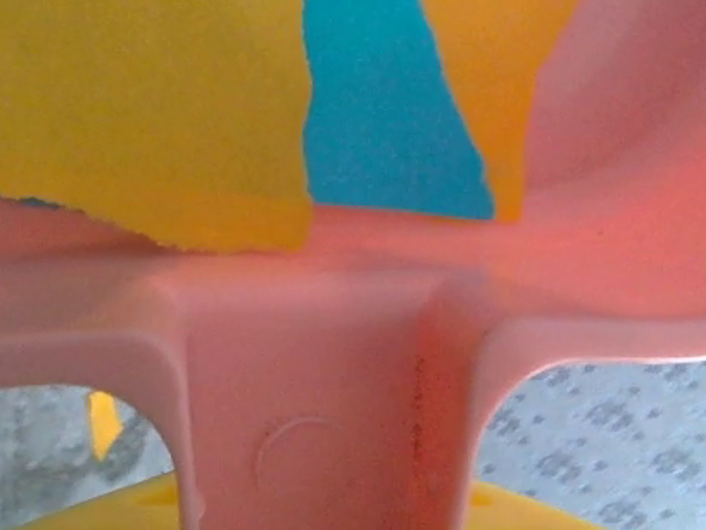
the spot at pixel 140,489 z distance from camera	8 centimeters
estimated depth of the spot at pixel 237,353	6 centimeters
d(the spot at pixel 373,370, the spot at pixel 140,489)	3 centimeters
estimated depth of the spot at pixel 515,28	8 centimeters
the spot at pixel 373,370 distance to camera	6 centimeters
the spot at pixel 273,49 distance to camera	7 centimeters
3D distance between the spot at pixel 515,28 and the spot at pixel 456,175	2 centimeters
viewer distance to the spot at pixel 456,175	8 centimeters
